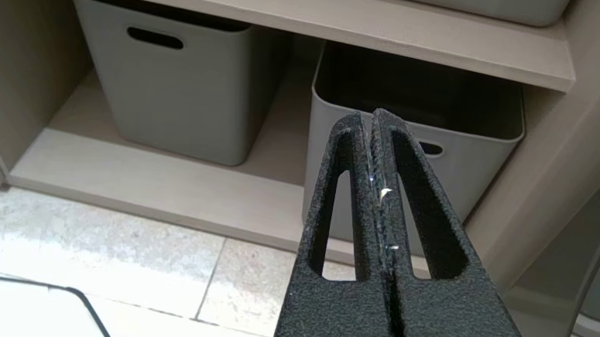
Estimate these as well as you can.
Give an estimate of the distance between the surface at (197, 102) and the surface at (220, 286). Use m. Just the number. 0.294
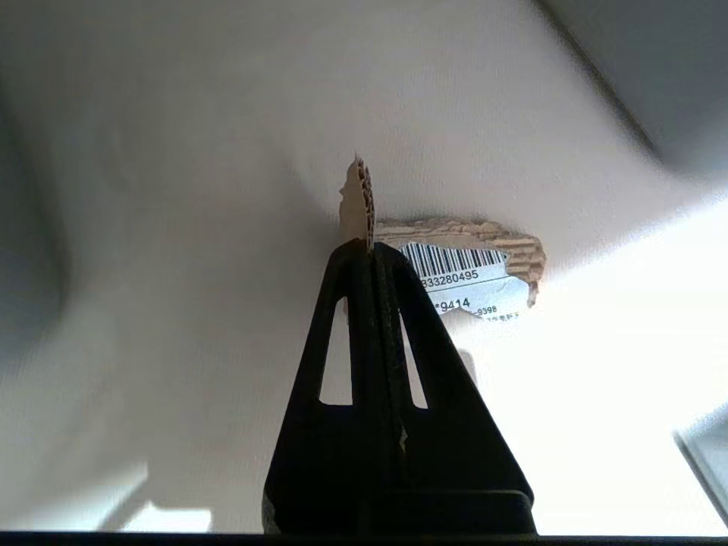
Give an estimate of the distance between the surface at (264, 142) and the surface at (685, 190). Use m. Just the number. 0.206
